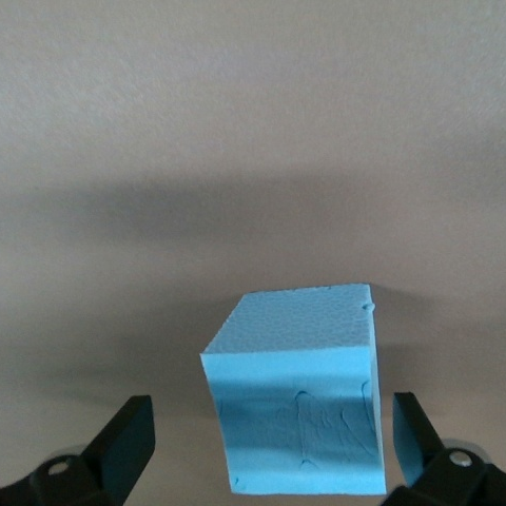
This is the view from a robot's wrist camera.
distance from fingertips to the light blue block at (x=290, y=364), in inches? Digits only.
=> 1.7
